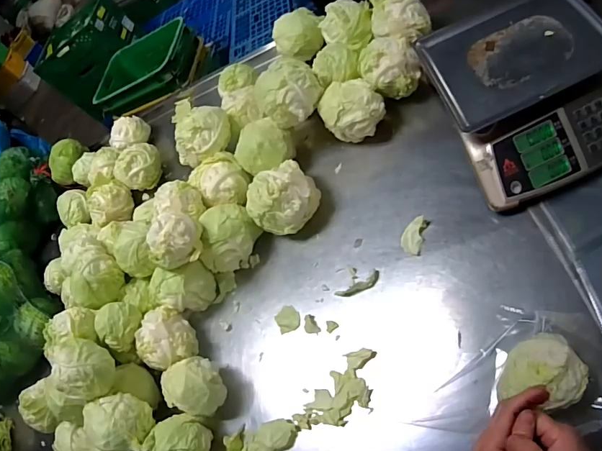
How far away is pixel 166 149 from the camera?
48.97 inches

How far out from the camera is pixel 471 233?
2.319 feet

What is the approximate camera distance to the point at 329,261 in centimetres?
83.2

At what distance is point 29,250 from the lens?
141.4 centimetres

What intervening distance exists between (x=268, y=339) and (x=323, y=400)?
0.171 metres

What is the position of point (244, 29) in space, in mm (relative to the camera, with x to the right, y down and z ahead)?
(-378, -1351, 2825)

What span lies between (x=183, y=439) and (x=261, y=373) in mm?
191

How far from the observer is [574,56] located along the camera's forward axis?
23.39 inches

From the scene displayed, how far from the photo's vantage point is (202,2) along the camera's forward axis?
3.597m

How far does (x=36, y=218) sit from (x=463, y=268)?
139.0 cm

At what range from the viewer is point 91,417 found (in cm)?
68.7

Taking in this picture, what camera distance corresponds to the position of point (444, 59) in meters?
0.730

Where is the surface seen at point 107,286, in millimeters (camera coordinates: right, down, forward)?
(-404, 135, 864)

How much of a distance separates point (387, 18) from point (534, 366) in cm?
73.0

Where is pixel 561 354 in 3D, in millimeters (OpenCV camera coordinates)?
(325, 165, 467)

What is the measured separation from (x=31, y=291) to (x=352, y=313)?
0.957m

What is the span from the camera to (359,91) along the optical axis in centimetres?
80.8

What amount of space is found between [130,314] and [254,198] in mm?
351
